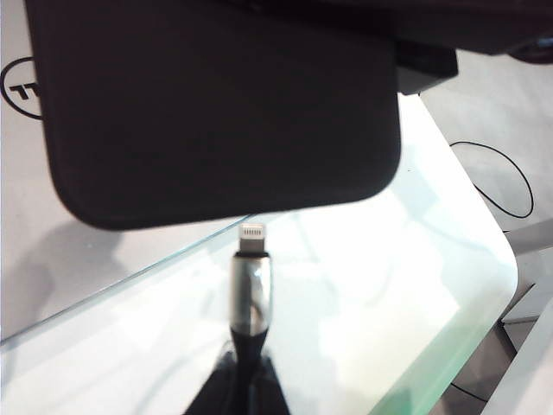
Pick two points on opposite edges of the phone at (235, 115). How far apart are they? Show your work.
Real span ≈ 7.6 cm
Opposite edges: (41, 115), (397, 115)
Span in the image = 397 − 41 = 356 px
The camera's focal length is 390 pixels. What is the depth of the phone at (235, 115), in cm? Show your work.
Depth = focal length × real span / span in the image = 390 × 7.6 / 356 = 8.3 cm
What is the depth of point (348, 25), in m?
0.091
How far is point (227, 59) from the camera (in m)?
0.083
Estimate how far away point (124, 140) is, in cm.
7.8
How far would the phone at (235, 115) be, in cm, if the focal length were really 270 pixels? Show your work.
Depth = focal length × real span / span in the image = 270 × 7.6 / 356 = 5.8 cm
